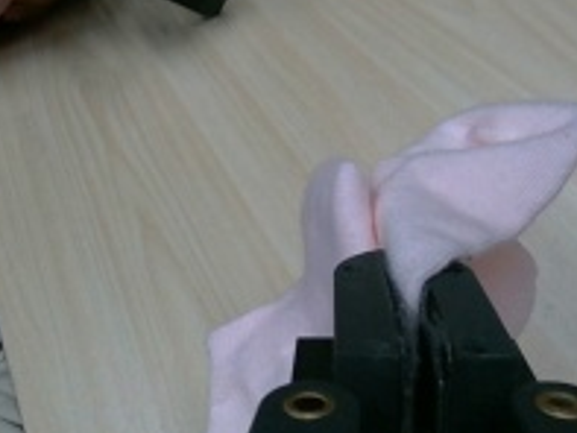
Measure how far pixel x=65, y=150 and pixel x=402, y=80 are from each other. In millimeters, please. Tell me briefly.
Best guess: 156 millimetres.
Estimate depth: pixel x=446, y=19. In millimeters, please. Tell me briefly.
Roughly 292 millimetres.
How far back from the lens is pixel x=303, y=13, in millimeters? Tell me briefly.
Depth: 322 millimetres.
Depth of pixel x=402, y=80 from the viewer, in millimeters? Answer in a sentence.
Pixel x=402, y=80 sits about 276 millimetres away.
Give the depth of pixel x=65, y=150 relative to the camera. In millimeters, please. Tell me briefly.
305 millimetres, roughly.
